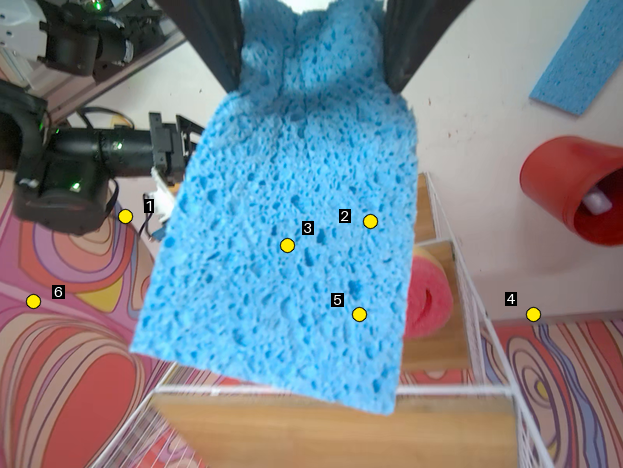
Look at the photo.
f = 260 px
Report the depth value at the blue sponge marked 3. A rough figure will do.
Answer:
roughly 7 cm
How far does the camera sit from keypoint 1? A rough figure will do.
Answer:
roughly 78 cm
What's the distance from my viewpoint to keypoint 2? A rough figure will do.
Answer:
roughly 7 cm
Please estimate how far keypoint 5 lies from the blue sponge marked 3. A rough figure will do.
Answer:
roughly 3 cm
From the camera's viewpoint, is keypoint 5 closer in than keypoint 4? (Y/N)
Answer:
Y
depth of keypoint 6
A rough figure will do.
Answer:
roughly 56 cm
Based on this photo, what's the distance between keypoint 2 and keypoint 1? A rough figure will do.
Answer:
roughly 91 cm
